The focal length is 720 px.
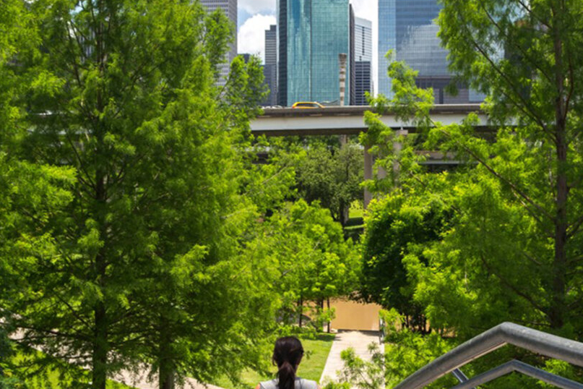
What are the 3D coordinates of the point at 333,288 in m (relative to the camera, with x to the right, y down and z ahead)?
(2.36, 5.26, 40.26)

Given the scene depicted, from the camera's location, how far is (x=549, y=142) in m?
9.82

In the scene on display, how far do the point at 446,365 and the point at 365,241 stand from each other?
118 feet

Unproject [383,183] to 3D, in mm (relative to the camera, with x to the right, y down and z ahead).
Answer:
(1413, -172, 10989)

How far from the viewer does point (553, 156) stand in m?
9.94

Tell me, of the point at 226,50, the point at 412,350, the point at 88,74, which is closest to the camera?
the point at 412,350

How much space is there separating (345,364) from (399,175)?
3.09 meters

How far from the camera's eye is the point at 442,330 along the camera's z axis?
38.9 ft

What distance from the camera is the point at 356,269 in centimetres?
4074

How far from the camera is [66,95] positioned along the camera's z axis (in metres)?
13.3

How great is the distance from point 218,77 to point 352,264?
2523 centimetres

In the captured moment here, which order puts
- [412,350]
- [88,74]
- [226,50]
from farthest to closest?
[226,50]
[88,74]
[412,350]

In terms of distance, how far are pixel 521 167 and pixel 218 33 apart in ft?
32.2

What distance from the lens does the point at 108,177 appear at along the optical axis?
1375 centimetres

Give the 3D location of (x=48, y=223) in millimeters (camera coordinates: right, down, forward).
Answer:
(-4334, 511, 13024)

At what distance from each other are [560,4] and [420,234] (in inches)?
959

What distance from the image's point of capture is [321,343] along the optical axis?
120 ft

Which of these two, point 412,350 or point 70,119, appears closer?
point 412,350

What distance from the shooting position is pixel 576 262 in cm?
958

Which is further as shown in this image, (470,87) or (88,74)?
(88,74)

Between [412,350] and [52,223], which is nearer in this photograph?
[412,350]

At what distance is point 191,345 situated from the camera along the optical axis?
44.9ft

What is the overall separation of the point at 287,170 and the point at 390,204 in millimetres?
8816
